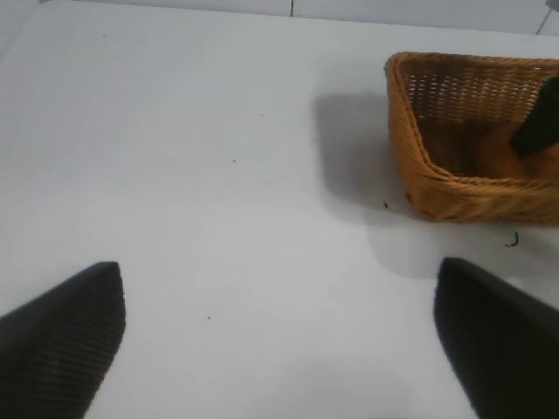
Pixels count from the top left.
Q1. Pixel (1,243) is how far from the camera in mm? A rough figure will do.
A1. 404 mm or so.

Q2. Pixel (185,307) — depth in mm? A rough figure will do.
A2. Roughly 379 mm.

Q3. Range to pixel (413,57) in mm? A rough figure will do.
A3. Around 482 mm.

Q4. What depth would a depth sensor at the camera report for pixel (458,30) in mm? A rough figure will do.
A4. The camera is 690 mm from pixel (458,30).

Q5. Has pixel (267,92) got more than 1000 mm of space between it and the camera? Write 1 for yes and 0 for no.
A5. 0

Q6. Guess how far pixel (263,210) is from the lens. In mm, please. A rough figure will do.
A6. Depth: 450 mm.

